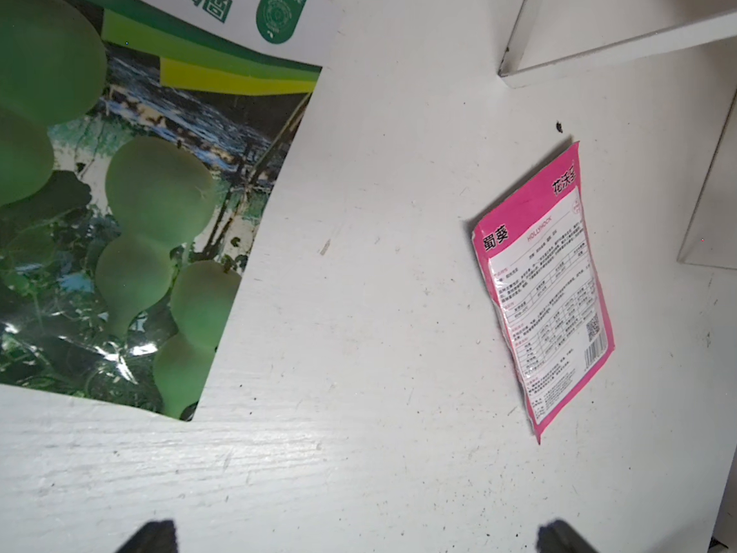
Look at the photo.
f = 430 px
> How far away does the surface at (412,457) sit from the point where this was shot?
Looks like 26.2 centimeters.
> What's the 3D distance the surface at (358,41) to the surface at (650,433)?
I'd say 44.6 centimeters.
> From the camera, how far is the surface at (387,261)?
Roughly 23.0 centimeters from the viewpoint.
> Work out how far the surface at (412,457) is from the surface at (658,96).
Somewhere around 31.9 centimeters.
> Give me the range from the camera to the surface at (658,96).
Around 35.0 centimeters.
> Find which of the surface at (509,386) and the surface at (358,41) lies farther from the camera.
That would be the surface at (509,386).
